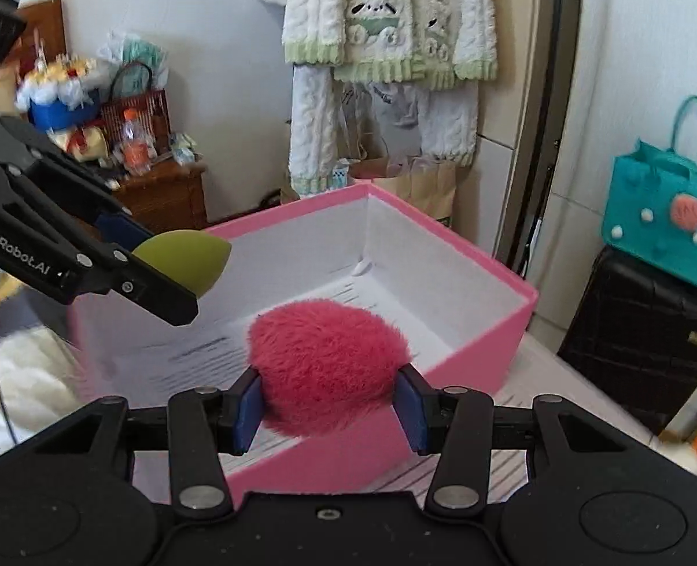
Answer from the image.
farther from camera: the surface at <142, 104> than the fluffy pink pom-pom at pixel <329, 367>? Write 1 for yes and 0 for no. 1
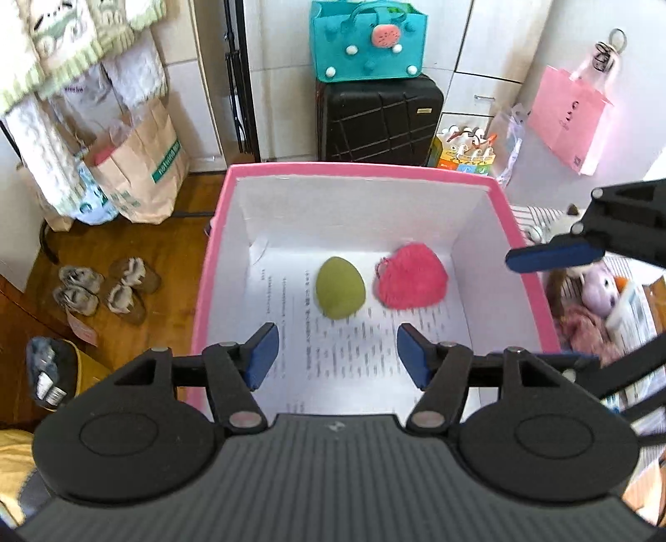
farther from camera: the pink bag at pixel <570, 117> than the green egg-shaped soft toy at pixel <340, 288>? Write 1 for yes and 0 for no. 1
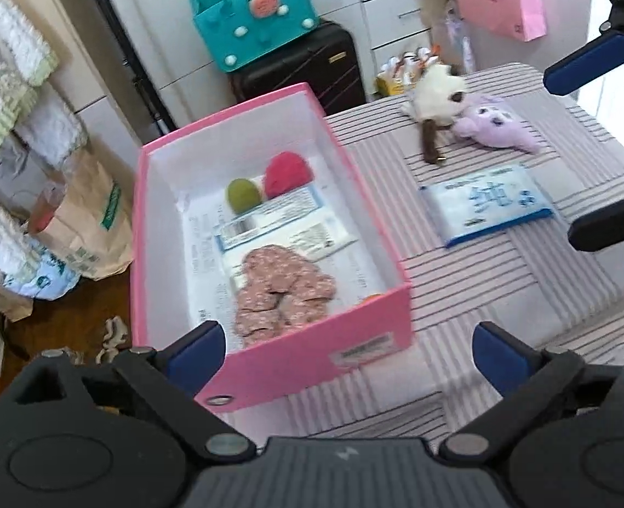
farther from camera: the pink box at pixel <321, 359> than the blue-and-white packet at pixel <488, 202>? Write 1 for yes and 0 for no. 0
